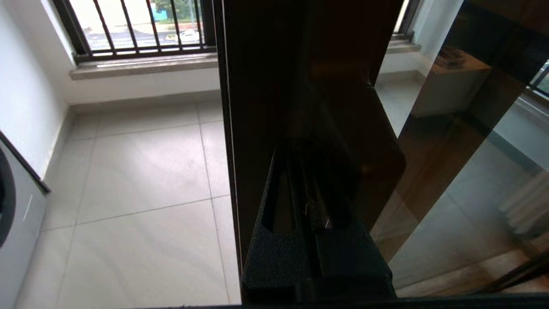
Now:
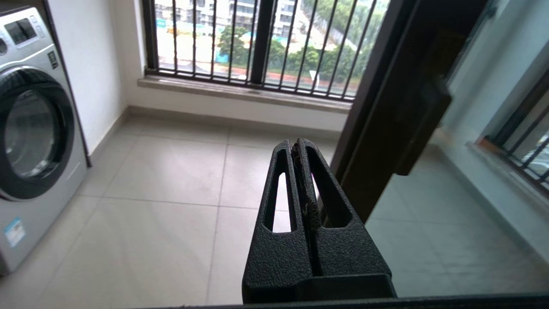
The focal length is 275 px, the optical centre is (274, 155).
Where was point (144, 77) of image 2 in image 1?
[77, 68]
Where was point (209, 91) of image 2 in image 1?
[162, 66]
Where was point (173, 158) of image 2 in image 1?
[143, 156]
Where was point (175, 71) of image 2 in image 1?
[112, 51]
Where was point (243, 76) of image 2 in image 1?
[196, 37]
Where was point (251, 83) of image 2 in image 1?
[207, 46]
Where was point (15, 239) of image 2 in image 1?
out of view
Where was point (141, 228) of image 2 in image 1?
[133, 247]
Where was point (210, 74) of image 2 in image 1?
[156, 45]
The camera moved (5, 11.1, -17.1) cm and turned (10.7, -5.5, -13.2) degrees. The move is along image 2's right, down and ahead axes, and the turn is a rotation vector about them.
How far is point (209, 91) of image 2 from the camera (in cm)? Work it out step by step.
In image 1: (162, 66)
Lens distortion: small
Without the rotation = (162, 66) rotated by (-10.7, 5.5, 13.2) degrees = (212, 103)
Parallax in y = 103 - 91 = 12 px
Pixels from centre = 103 - 155 = -52 px
Depth = (focal length · move down - pixels from centre · move ahead) / parallax = (275 · 11.1 - (-52) · (-17.1)) / 12 = (3052.5 - 889.2) / 12 = 2163.3 / 12 = 180.3 cm
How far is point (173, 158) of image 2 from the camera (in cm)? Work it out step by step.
In image 1: (143, 156)
Lens distortion: small
Without the rotation = (143, 156) rotated by (-10.7, 5.5, 13.2) degrees = (170, 180)
Parallax in y = 180 - 158 = 22 px
Pixels from centre = 180 - 155 = 25 px
Depth = (focal length · move down - pixels from centre · move ahead) / parallax = (275 · 11.1 - 25 · (-17.1)) / 22 = (3052.5 - (-427.5)) / 22 = 3480 / 22 = 158.2 cm
